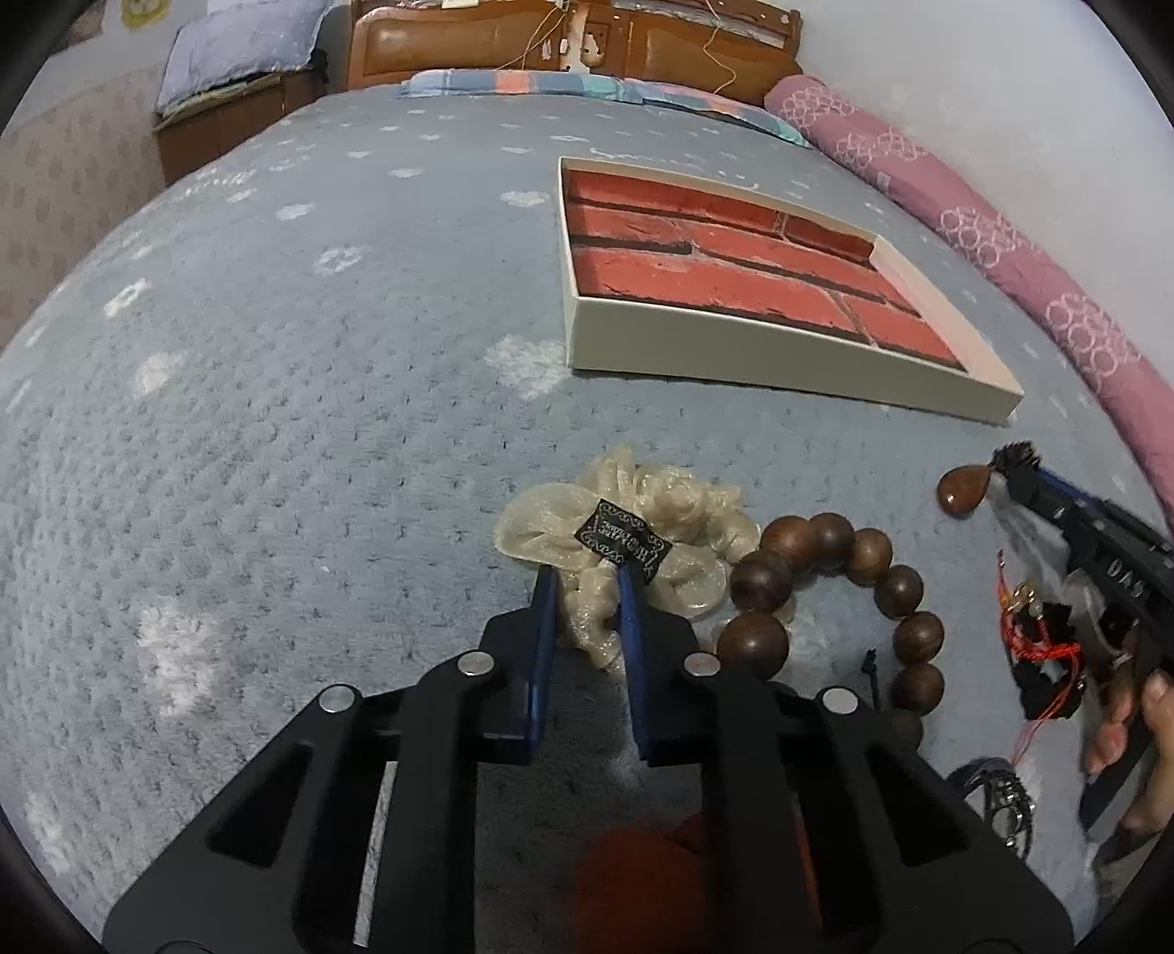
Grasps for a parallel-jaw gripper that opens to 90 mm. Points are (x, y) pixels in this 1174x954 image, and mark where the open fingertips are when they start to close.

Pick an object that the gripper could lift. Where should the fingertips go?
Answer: [[801, 504], [806, 619]]

